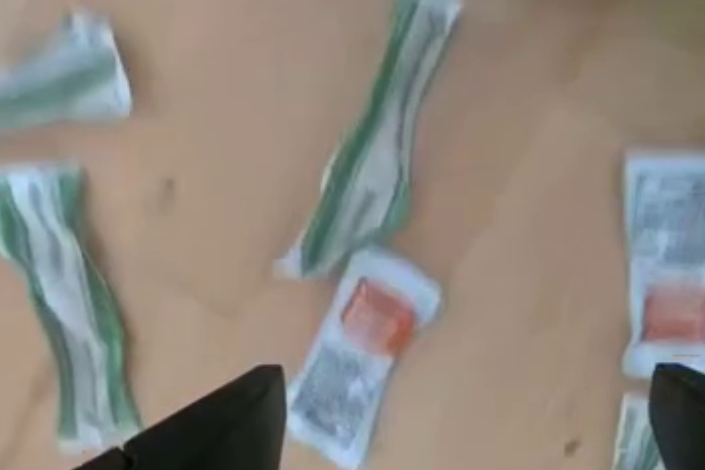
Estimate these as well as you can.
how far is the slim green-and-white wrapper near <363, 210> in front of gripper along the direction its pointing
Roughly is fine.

The fingertips would come level with the slim green-and-white wrapper near <363, 210> after a forward move of 0.08 m.

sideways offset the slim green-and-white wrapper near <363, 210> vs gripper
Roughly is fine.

The arm's lateral step to align the jaws with the slim green-and-white wrapper near <363, 210> is 0.02 m left.

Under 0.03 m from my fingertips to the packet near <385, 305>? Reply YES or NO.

NO

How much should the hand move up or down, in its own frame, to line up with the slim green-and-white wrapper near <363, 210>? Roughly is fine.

On the wrist cam picture, the slim green-and-white wrapper near <363, 210> is away from where the fingers aim, vertically, by 0.01 m up.

